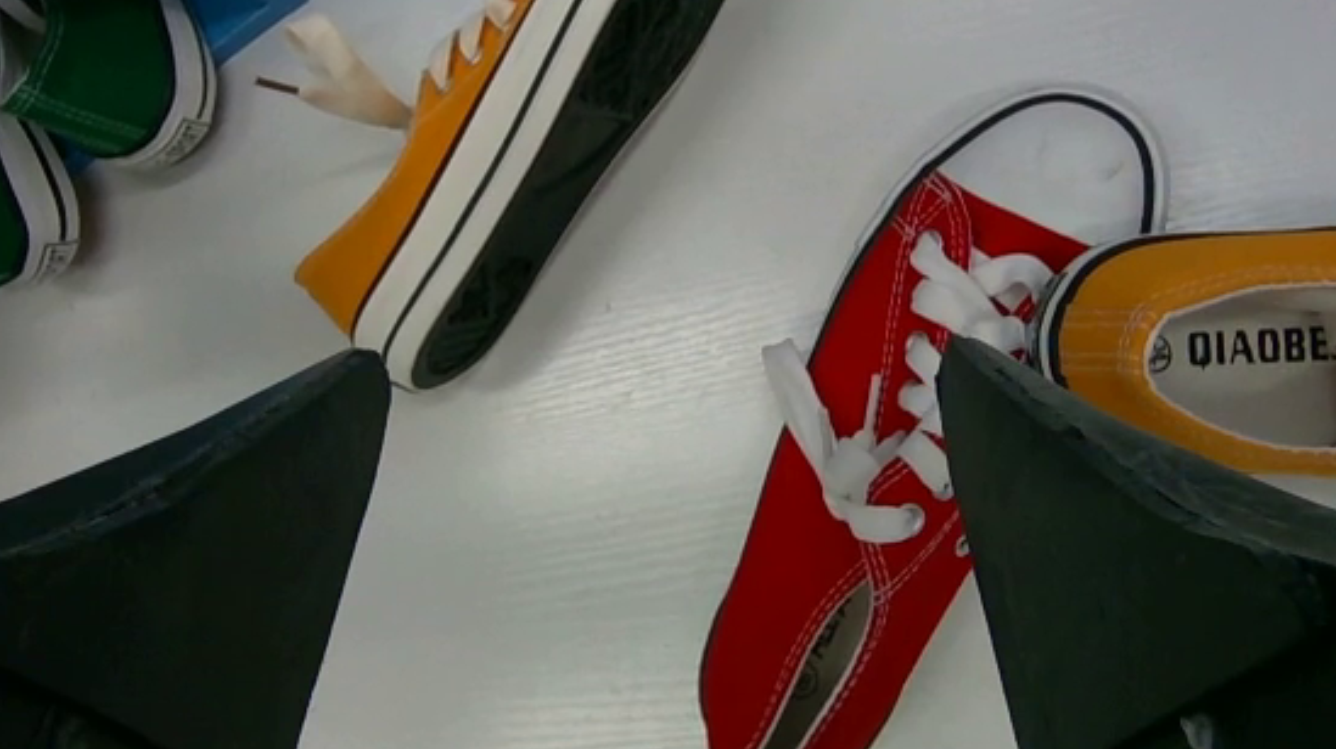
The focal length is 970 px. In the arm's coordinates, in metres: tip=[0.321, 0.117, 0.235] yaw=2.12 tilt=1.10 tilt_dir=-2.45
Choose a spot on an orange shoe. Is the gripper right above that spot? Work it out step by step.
Orange shoe: at (548, 79)
Spot straight below the gripper: (830, 407)
Offset right in the image ≈ -0.078 m
Offset up in the image ≈ 0.103 m
Image right, in the arm's axes = (cos(yaw), sin(yaw)) = (cos(2.12), sin(2.12)) = (-0.522, 0.853)
Image up, in the arm's axes = (-sin(yaw), cos(yaw)) = (-0.853, -0.522)
Move = offset right · image right + offset up · image up = -0.078 · (-0.522, 0.853) + 0.103 · (-0.853, -0.522) = (-0.047, -0.120) m
New position = tip + move = (0.321, 0.117) + (-0.047, -0.120) = (0.274, -0.003) m
Length of the move = √((-0.047)² + (-0.120)²) = 0.129 m
Lined up (within 0.02 m)? 0.129 ≥ 0.02, so no
